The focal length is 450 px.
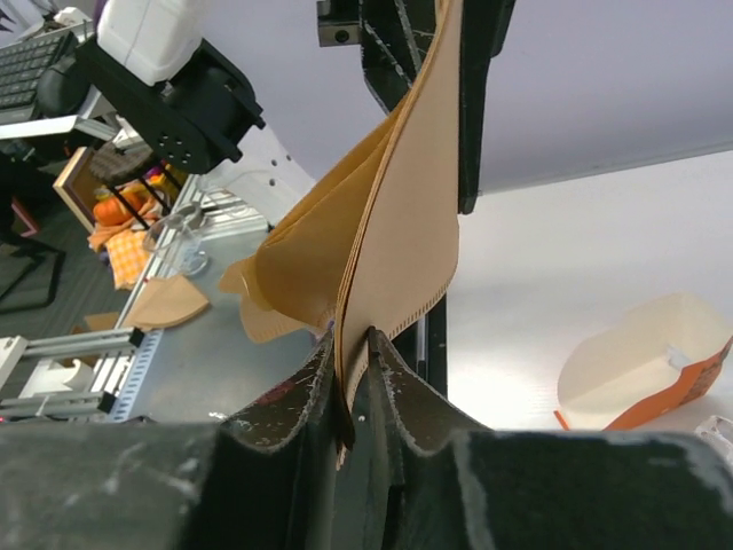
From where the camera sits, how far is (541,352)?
0.540m

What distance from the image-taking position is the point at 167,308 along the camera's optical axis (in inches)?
31.54

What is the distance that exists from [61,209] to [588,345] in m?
3.659

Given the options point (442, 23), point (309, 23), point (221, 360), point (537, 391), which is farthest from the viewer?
point (221, 360)

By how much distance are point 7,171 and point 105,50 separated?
3.263 metres

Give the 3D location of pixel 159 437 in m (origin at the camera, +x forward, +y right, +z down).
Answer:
(0.033, -0.015, 0.012)

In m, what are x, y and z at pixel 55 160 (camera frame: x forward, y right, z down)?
(2.952, -2.069, -0.784)

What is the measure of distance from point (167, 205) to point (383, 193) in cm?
231.7

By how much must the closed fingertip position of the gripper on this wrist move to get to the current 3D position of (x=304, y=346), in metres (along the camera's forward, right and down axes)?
(0.515, -0.088, 0.080)

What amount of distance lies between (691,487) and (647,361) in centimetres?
54.6

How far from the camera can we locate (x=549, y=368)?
52.5 centimetres

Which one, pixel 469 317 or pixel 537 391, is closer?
pixel 537 391

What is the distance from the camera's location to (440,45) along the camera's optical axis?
12.4cm

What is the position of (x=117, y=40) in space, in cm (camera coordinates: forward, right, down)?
(32.7, -18.4, -17.6)

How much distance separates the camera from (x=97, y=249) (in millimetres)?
2331

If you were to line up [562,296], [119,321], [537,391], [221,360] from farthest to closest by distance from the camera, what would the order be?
[119,321], [221,360], [562,296], [537,391]

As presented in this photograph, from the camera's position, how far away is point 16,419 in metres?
0.751

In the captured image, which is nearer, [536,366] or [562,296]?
[536,366]

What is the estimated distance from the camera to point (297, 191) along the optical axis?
17.33 inches

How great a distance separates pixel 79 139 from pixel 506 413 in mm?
3119

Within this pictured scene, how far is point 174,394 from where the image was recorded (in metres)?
0.690

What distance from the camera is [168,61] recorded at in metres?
0.336

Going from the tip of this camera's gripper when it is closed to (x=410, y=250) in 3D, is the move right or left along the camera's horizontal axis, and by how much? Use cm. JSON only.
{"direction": "right", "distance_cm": 1.8}

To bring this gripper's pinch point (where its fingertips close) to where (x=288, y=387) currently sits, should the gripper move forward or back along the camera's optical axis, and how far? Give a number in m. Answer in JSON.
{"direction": "back", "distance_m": 0.054}

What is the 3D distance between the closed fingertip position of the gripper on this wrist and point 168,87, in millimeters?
321

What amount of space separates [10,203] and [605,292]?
340.2 cm

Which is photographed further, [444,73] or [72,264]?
[72,264]
